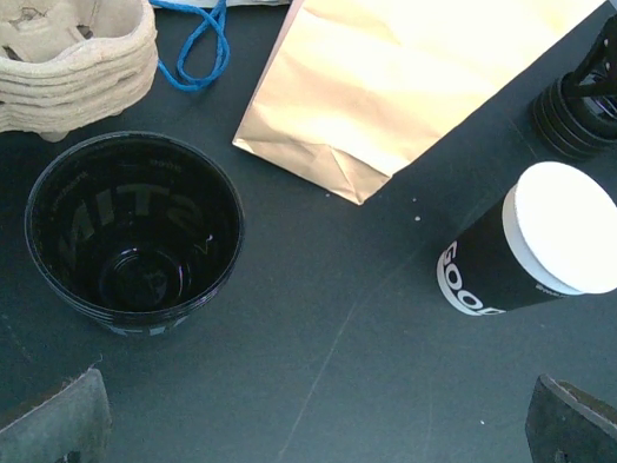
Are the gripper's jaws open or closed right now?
Open, with the fingers wide apart
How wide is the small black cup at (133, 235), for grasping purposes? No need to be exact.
88 mm
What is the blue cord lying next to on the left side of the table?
The blue cord is next to the stack of moulded cardboard trays.
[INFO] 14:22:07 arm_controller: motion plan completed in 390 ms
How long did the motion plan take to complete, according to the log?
The motion plan took 390 ms to complete.
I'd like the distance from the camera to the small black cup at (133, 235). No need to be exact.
276 mm
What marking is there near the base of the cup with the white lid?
White lettering reading "GOOD"
